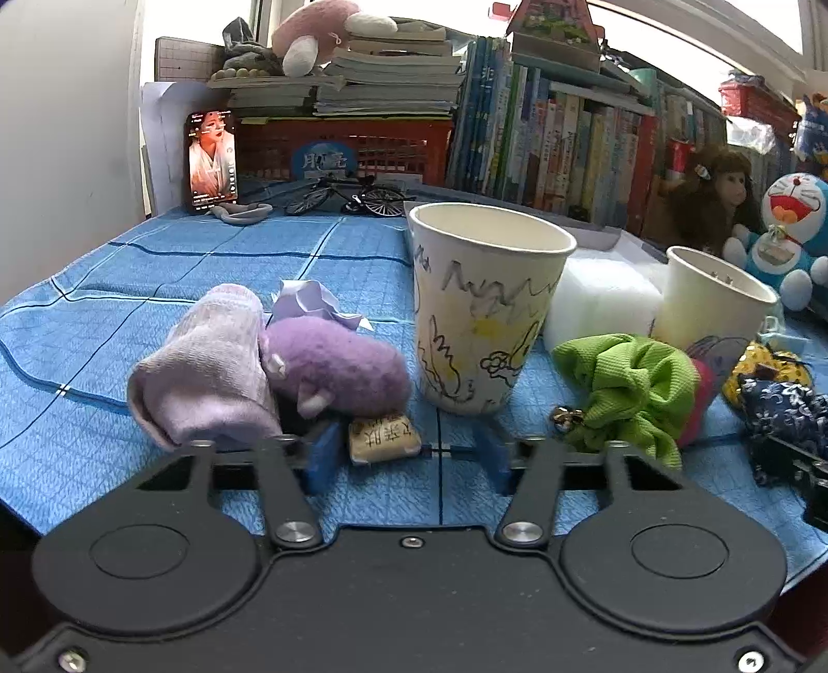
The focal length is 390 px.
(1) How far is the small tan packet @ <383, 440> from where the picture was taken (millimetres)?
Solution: Roughly 152 millimetres from the viewpoint.
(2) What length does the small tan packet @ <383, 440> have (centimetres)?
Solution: That's around 3.1 centimetres.
